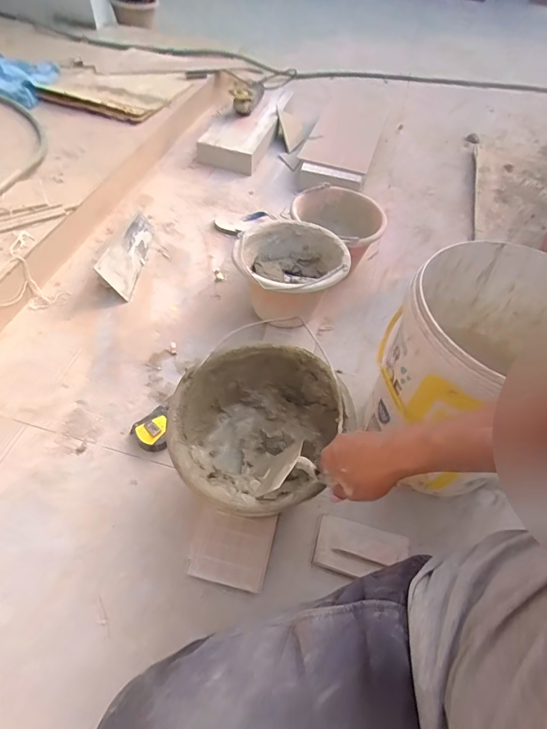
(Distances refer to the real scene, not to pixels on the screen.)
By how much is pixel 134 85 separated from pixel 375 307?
1.133 metres

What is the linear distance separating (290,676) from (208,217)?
3.642ft

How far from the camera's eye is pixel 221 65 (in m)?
1.500

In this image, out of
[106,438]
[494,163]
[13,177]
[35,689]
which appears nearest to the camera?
[35,689]

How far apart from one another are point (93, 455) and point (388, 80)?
2090 mm

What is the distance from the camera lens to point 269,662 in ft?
1.206

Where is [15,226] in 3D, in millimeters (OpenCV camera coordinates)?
(-600, -321, 964)

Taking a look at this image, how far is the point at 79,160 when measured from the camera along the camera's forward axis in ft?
3.790

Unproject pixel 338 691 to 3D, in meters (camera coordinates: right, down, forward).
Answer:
(0.054, 0.274, 0.346)

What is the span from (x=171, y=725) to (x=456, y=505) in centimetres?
50.7

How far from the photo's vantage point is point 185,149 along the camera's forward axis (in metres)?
1.380

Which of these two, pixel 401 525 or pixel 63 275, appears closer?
pixel 401 525

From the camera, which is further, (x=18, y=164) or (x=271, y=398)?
(x=18, y=164)

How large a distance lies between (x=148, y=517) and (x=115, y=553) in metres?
0.071

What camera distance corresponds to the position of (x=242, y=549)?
0.655m

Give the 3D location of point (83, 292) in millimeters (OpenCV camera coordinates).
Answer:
(-456, -174, 996)

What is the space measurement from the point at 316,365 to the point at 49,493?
503 mm

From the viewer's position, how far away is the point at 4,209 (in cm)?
97.9

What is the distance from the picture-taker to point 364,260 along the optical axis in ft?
3.807

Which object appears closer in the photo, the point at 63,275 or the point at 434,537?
the point at 434,537

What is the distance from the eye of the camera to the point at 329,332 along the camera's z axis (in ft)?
3.235

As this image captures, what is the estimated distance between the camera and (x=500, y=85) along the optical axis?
2.118 m

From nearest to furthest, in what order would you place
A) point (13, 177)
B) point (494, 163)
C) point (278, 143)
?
point (13, 177) → point (278, 143) → point (494, 163)
